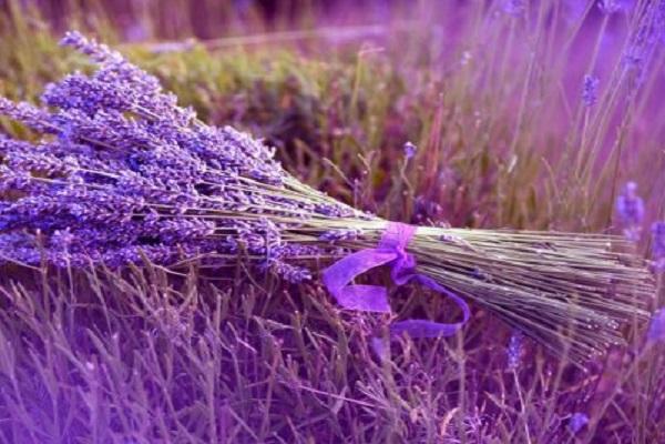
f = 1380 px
| estimated width of the purple flower at (x=630, y=211) (inches) | 0.8 |
| range to the purple flower at (x=630, y=211) (inches) | 38.7 |
| the purple ribbon range from camera (inches) | 41.8 |
